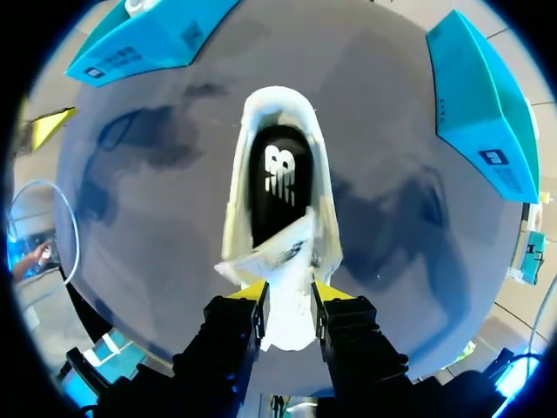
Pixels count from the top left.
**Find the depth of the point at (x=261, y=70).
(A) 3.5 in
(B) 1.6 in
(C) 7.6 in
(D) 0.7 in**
C

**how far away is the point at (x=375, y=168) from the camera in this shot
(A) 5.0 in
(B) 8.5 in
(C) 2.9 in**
B

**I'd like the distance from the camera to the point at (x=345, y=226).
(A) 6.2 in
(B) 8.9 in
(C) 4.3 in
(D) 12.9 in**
B

